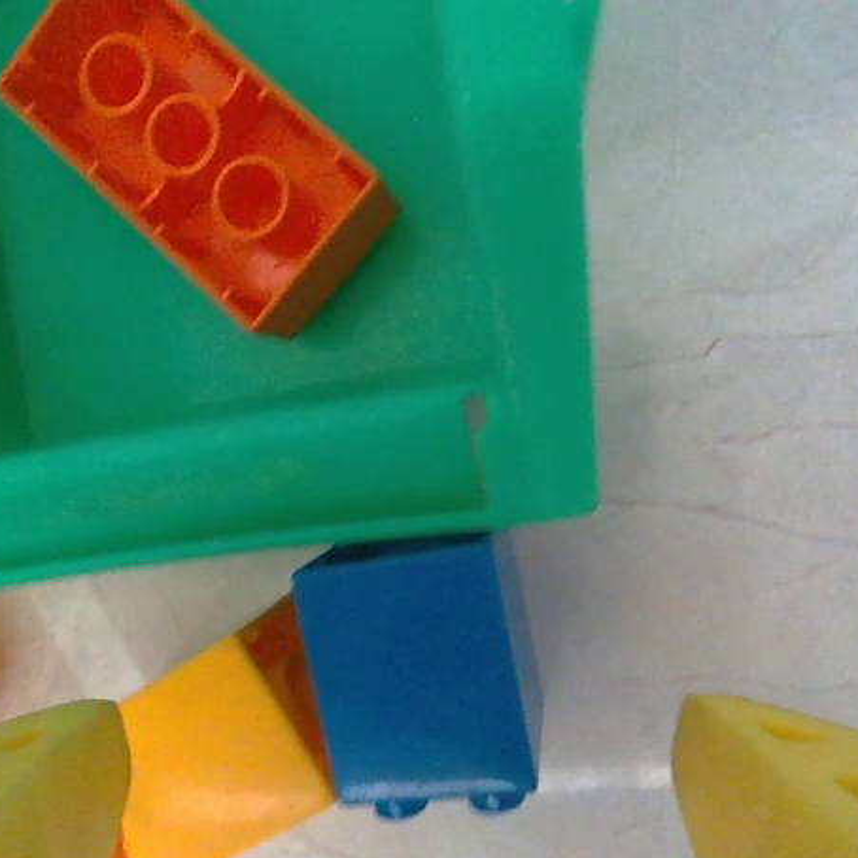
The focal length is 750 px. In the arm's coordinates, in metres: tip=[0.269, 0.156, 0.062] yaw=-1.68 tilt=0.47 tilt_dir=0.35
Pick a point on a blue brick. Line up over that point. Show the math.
Blue brick: pixel (414, 669)
Where the gripper would land: (424, 685)
Gap right in the image: about -0.001 m
Gap up in the image: about 0.002 m
Image right, in the arm's axes = (cos(yaw), sin(yaw)) = (cos(-1.68), sin(-1.68)) = (-0.109, -0.994)
Image up, in the arm's axes = (-sin(yaw), cos(yaw)) = (0.994, -0.109)
Move = gap right * image right + gap up * image up = -0.001 * (-0.109, -0.994) + 0.002 * (0.994, -0.109) = (0.002, 0.001) m
Goal = tip + move = (0.269, 0.156) + (0.002, 0.001) = (0.271, 0.157) m
Length of the move = sqrt(0.002^2 + 0.001^2) = 0.002 m
Lined up before moving (within 0.02 m)? 0.002 < 0.02, so yes
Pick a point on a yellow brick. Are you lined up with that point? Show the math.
Yellow brick: pixel (216, 758)
Where the gripper would land: (424, 685)
Gap right in the image: about -0.035 m
Gap up in the image: about -0.015 m
Image right, in the arm's axes = (cos(yaw), sin(yaw)) = (cos(-1.68), sin(-1.68)) = (-0.109, -0.994)
Image up, in the arm's axes = (-sin(yaw), cos(yaw)) = (0.994, -0.109)
Move = gap right * image right + gap up * image up = -0.035 * (-0.109, -0.994) + (-0.015) * (0.994, -0.109) = (-0.011, 0.036) m
Goal = tip + move = (0.269, 0.156) + (-0.011, 0.036) = (0.258, 0.192) m
Length of the move = sqrt((-0.011)^2 + 0.036^2) = 0.038 m
Lined up (within 0.02 m)? 0.038 >= 0.02, so no
